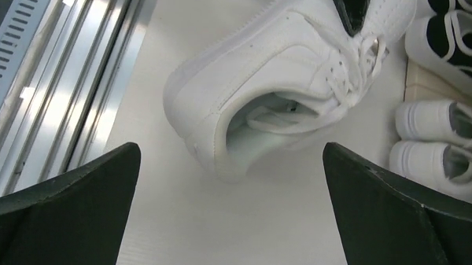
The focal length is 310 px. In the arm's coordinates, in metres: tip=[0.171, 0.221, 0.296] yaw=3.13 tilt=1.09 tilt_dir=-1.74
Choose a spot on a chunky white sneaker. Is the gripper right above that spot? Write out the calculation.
Chunky white sneaker: at (448, 121)
Where the gripper would land: (169, 165)
Error right in the image: about 0.377 m
Error up in the image: about 0.065 m
Image right, in the arm's axes = (cos(yaw), sin(yaw)) = (cos(3.13), sin(3.13)) = (-1.000, 0.012)
Image up, in the arm's axes = (-sin(yaw), cos(yaw)) = (-0.012, -1.000)
Move = error right * image right + error up * image up = 0.377 * (-1.000, 0.012) + 0.065 * (-0.012, -1.000) = (-0.378, -0.060) m
New position = tip + move = (0.171, 0.221) + (-0.378, -0.060) = (-0.207, 0.161) m
Distance to move = sqrt((-0.378)^2 + (-0.060)^2) = 0.383 m
Lined up (within 0.02 m)? 0.383 >= 0.02, so no
